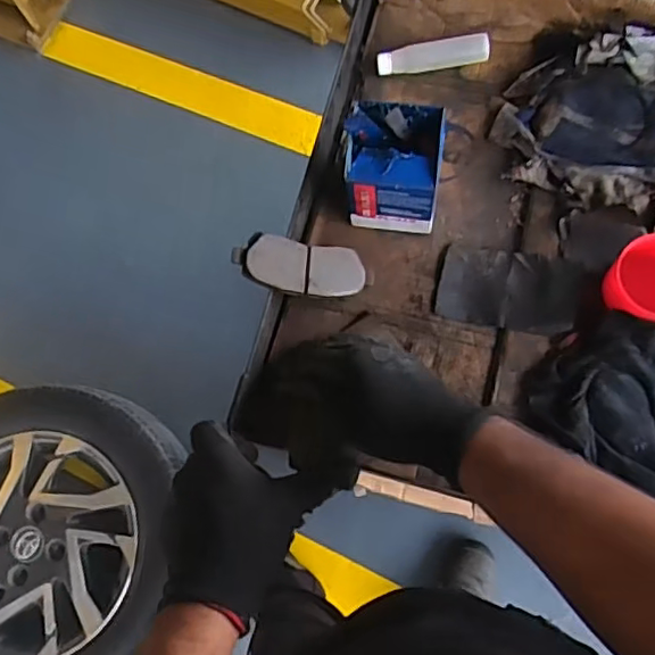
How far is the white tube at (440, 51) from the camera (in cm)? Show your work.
Edge pixels: (376, 65), (490, 46)
Physical size: about 11.3 cm
Size in the image = sqrt((490 - 376)^2 + (65 - 46)^2) = 116 px
Focal length: about 660 px
Distance = focal length * physical size / size in the image = 660 * 11.3 / 116 = 64.3 cm
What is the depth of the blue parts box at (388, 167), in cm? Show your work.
Edge pixels: (394, 103), (395, 232)
Physical size: about 11.1 cm
Size in the image = sqrt((395 - 394)^2 + (232 - 103)^2) = 129 px
Distance = focal length * physical size / size in the image = 660 * 11.1 / 129 = 56.8 cm
